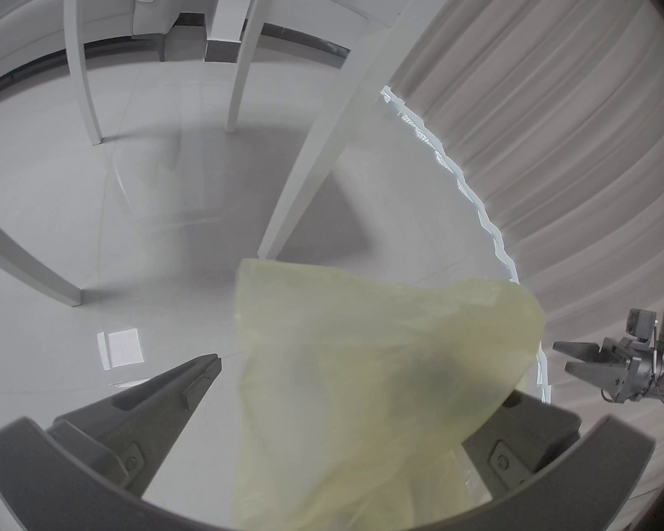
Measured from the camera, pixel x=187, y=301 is 0.278 m away.
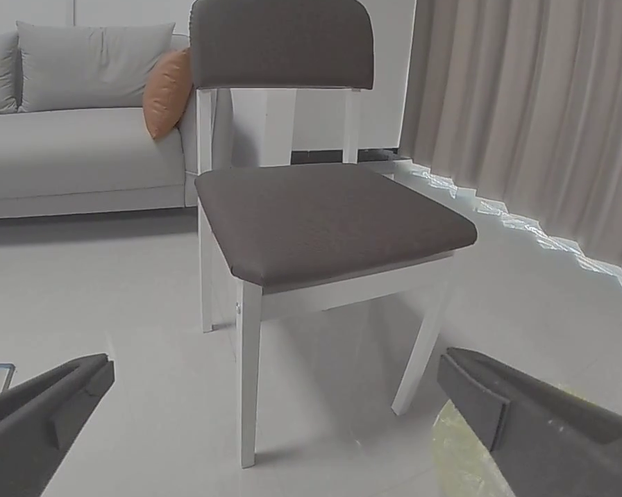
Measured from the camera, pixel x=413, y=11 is 1.992 m away.
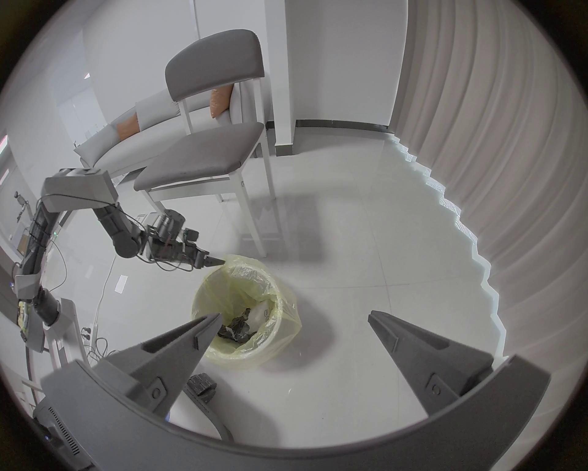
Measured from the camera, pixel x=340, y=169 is 1.060 m away.
